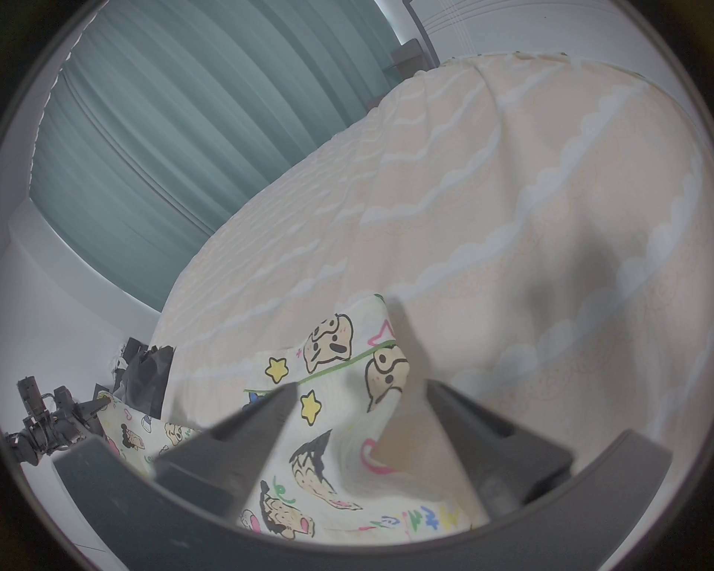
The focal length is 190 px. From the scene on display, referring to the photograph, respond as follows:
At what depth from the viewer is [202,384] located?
223 millimetres

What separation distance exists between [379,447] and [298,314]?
0.456 feet

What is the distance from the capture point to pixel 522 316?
0.084 metres

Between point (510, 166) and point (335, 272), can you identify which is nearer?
point (510, 166)

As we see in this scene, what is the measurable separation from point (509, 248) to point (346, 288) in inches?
4.57

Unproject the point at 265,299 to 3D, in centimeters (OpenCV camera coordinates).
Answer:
(-12.2, 1.8, 24.4)

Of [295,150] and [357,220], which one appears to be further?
[295,150]

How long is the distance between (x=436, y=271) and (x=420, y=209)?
66mm

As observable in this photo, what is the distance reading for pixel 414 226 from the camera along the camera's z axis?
158 millimetres

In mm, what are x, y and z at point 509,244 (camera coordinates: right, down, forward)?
(97, -26, 102)

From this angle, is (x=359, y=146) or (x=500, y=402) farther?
(x=359, y=146)

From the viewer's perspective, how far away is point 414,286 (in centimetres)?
13.5

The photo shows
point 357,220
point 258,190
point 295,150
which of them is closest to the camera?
point 357,220

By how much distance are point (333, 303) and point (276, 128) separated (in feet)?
4.040

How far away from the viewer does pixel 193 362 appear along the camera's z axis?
27.6 cm

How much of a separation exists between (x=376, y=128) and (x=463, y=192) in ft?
1.082

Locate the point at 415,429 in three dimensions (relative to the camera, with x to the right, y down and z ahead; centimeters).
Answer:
(3.3, 8.1, 9.1)

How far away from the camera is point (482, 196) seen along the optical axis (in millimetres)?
125

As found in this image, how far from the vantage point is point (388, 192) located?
0.180 m

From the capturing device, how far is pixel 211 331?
293 mm

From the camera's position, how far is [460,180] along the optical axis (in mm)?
144

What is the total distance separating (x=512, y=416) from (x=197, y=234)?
1.831 meters

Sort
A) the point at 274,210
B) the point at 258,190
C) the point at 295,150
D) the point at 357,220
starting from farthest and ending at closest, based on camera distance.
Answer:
the point at 258,190 → the point at 295,150 → the point at 274,210 → the point at 357,220
